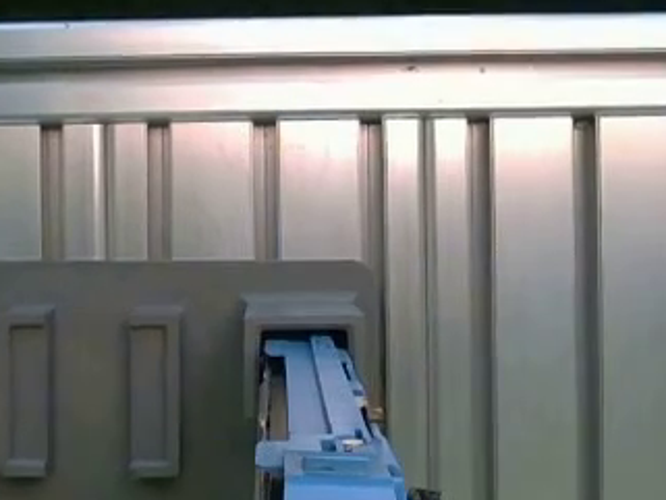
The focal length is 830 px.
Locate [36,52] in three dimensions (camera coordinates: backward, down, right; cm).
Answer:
(-29.2, -7.3, -10.9)

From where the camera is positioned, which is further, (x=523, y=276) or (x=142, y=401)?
(x=523, y=276)

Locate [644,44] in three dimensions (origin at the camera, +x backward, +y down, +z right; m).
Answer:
(-0.311, -0.077, 0.116)

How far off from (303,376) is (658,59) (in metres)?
0.19

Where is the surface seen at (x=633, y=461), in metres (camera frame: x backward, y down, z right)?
(-0.320, 0.079, 0.112)

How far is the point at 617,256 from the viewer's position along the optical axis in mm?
316

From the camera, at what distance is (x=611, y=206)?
315 millimetres

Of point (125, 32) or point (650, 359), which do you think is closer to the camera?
point (125, 32)

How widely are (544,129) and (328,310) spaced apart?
11.0cm

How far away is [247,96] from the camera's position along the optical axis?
30.1cm

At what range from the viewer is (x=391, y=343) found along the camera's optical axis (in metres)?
0.31

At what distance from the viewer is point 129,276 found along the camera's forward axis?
11.51 inches

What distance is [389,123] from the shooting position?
30.7 centimetres

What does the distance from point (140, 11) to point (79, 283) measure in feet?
2.83

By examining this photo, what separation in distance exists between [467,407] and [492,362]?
0.063 ft

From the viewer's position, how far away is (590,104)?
312 millimetres

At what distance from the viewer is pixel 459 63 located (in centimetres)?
30.7

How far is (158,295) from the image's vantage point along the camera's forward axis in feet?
0.96

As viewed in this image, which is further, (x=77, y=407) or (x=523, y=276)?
(x=523, y=276)

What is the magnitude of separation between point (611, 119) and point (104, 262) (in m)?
0.19

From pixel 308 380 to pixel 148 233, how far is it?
0.359 ft
